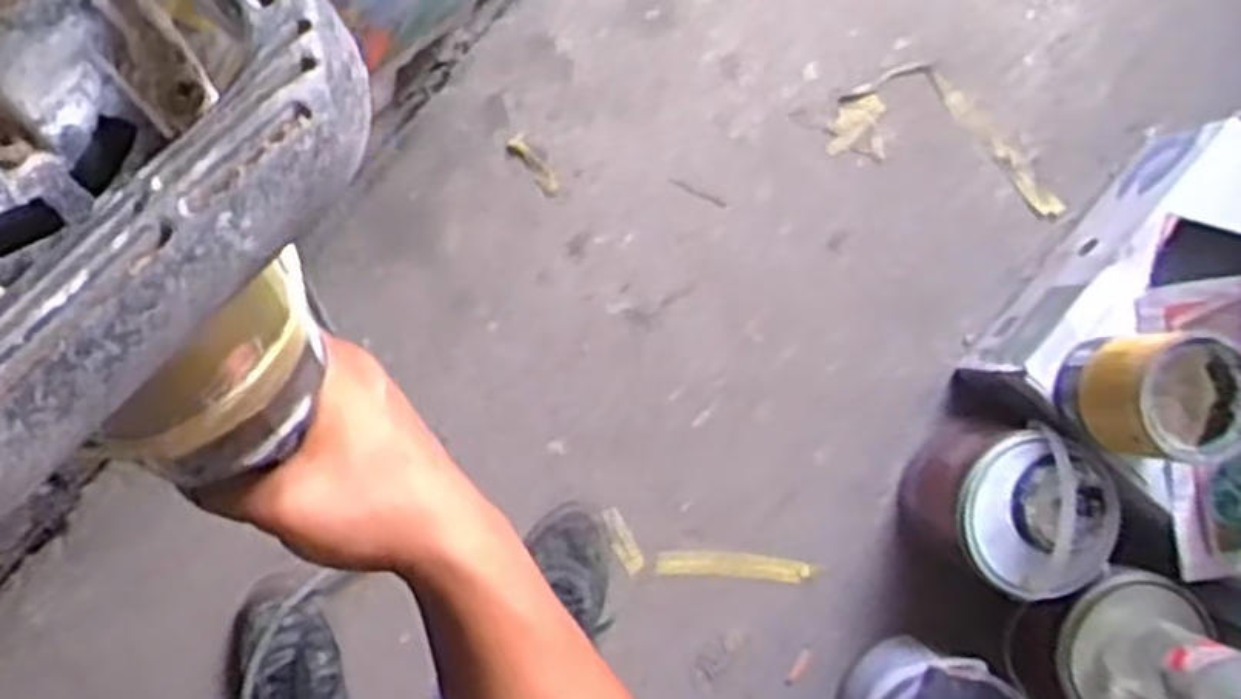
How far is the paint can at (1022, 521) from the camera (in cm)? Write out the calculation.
Edge pixels: (913, 456), (1108, 565)
True size ≈ 22.6 cm
Size in pixels = √((1108 − 913)² + (565 − 456)²) = 223 px
Focal length ≈ 1180 px
Distance = focal length × true size / size in pixels = 1180 × 22.6 / 223 = 119.6 cm
